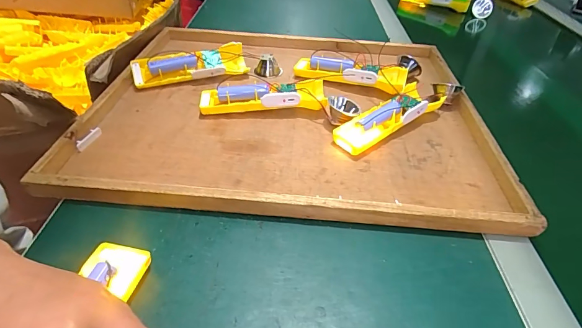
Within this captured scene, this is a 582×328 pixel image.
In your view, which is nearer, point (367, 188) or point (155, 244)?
point (155, 244)

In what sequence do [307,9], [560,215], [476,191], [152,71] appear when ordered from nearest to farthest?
1. [476,191]
2. [152,71]
3. [307,9]
4. [560,215]

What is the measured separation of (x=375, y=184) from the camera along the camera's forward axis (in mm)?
368

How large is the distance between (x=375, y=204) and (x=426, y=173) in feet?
0.311

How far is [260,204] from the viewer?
324mm

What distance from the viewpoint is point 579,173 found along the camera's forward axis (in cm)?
109.1

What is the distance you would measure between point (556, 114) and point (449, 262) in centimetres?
104.6

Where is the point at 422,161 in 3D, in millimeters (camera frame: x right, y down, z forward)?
(149, -3, 395)

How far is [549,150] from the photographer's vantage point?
112.5 cm

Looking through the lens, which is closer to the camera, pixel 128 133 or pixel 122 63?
pixel 128 133

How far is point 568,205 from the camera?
1138 millimetres

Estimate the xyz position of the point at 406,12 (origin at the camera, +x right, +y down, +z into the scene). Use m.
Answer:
(0.302, -0.396, 0.912)

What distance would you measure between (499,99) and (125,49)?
1.144 metres

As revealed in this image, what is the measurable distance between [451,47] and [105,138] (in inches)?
37.81

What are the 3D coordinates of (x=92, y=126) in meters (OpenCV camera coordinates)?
(-0.230, -0.043, 0.403)

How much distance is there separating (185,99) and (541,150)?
1.182 meters

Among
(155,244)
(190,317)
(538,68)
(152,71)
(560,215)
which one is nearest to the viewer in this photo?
(190,317)

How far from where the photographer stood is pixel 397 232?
0.325 meters

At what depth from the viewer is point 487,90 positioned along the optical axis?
3.760 ft

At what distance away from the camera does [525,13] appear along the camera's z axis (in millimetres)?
909

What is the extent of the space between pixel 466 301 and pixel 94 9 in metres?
0.789

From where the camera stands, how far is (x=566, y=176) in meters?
1.125

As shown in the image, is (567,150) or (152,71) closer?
(152,71)
